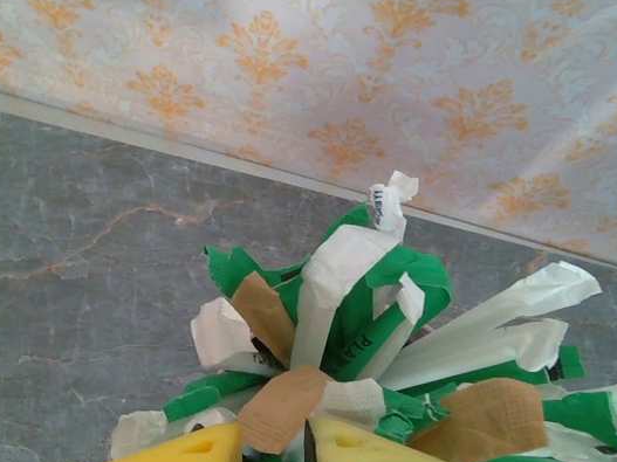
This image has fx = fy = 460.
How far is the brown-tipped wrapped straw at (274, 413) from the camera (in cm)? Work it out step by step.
Real span: about 2.1 cm
Opposite edges: (251, 447), (307, 367)
Span in pixels = sqrt((307 - 251)^2 + (447 - 367)^2) = 98 px
Depth = focal length * real span / span in pixels = 460 * 2.1 / 98 = 9.9 cm
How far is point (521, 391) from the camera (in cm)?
8.7
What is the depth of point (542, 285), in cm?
13.6
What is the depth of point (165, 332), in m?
0.321
